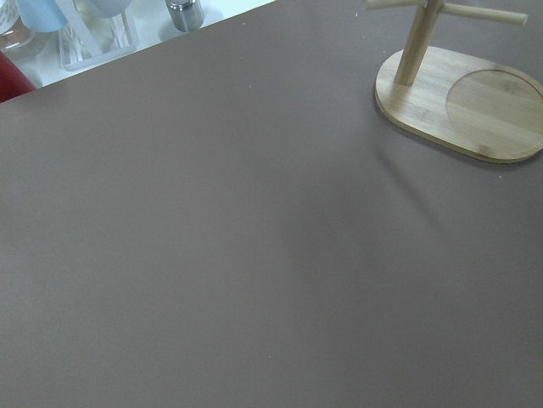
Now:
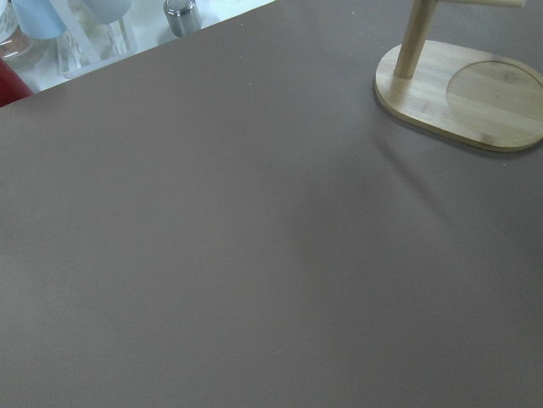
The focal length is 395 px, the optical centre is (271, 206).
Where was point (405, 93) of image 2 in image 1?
[405, 101]
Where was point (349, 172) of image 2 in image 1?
[346, 180]
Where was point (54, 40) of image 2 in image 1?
[55, 32]
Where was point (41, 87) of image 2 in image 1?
[42, 81]
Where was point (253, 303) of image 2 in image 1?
[247, 307]
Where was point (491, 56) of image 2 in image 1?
[493, 65]
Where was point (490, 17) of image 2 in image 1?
[494, 23]
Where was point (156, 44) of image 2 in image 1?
[158, 39]
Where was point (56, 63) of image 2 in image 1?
[57, 55]
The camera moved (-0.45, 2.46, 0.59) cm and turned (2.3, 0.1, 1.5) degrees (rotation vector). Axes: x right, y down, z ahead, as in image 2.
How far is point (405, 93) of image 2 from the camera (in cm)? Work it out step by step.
In image 1: (405, 101)
Lens distortion: small
Without the rotation = (405, 101) rotated by (-2.3, -0.1, -1.5) degrees = (400, 114)
Shift in y = 114 - 93 = 21 px
Pixels from centre = 114 - 206 = -92 px
Depth = (focal length · move down - pixels from centre · move ahead) / shift = (395 · 2.46 - (-92) · 0.59) / 21 = (971.7 - (-54.28)) / 21 = 1025.98 / 21 = 48.9 cm
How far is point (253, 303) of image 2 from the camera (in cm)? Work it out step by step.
In image 1: (247, 307)
Lens distortion: small
Without the rotation = (247, 307) rotated by (-2.3, -0.1, -1.5) degrees = (249, 325)
Shift in y = 325 - 303 = 22 px
Pixels from centre = 325 - 206 = 119 px
Depth = (focal length · move down - pixels from centre · move ahead) / shift = (395 · 2.46 - 119 · 0.59) / 22 = (971.7 - 70.21) / 22 = 901.49 / 22 = 41.0 cm
